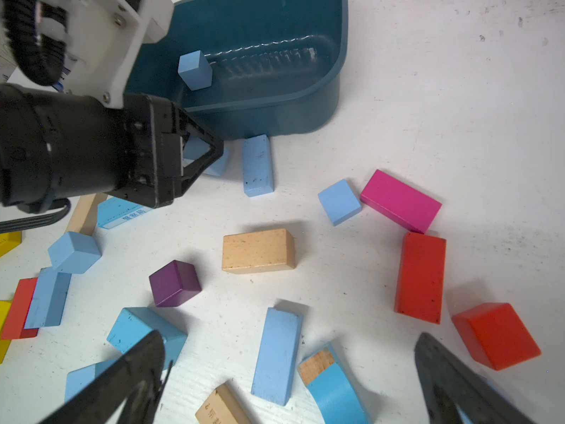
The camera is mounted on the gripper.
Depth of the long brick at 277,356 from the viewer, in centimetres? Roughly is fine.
19
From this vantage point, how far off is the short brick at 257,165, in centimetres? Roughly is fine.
25
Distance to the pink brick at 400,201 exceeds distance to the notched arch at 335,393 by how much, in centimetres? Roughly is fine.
3
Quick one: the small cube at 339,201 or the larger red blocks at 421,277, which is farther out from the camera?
small cube
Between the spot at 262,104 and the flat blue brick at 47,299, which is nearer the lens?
spot at 262,104
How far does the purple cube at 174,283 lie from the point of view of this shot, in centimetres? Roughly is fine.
22
